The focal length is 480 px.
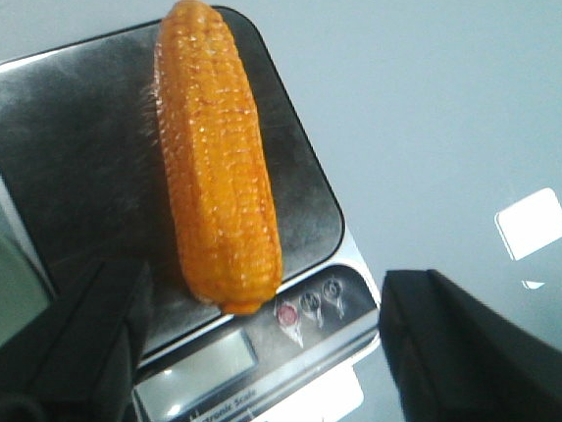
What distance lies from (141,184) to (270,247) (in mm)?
67

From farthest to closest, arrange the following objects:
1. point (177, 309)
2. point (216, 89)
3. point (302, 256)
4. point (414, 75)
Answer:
point (414, 75) > point (302, 256) > point (177, 309) > point (216, 89)

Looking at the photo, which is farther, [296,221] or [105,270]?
[296,221]

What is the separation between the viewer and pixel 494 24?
1.180ft

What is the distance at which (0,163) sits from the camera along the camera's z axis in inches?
7.73

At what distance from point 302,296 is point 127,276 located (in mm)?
156

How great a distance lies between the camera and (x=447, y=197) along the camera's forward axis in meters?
0.32

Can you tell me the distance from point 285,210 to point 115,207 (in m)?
0.08

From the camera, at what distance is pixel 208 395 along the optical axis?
0.23m

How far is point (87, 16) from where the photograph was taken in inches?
9.88

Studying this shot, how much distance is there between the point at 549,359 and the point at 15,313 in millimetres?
207

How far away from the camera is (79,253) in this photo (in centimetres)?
20.4

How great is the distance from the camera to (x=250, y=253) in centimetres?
18.9

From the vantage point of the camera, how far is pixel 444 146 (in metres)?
0.33

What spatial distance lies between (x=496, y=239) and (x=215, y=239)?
225 millimetres

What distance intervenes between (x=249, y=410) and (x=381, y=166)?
16.3 cm

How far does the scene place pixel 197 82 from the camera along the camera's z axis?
19.1 cm

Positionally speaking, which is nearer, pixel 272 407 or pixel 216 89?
pixel 216 89

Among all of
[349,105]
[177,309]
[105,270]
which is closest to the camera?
[105,270]

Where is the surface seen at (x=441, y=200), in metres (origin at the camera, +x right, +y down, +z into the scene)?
(0.106, -0.007, 0.320)

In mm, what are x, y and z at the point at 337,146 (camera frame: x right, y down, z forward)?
(36, -40, 299)

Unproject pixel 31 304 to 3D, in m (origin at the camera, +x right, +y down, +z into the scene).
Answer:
(-0.105, 0.039, 0.205)

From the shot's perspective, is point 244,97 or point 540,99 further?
point 540,99
